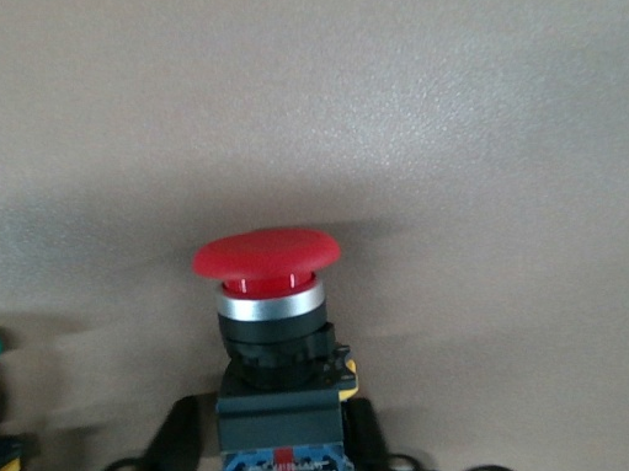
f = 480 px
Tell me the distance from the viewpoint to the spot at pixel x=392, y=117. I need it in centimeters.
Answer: It's 14.2 cm away.
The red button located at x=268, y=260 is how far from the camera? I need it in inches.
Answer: 4.8 in or so.
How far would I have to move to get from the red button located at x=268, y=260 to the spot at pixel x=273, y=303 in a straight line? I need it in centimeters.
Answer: Roughly 1.1 cm.
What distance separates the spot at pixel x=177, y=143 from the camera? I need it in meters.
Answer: 0.142 m or so.
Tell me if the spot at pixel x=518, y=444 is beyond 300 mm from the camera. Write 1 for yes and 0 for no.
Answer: 0
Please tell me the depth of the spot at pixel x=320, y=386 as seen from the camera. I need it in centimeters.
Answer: Approximately 12.8 cm.
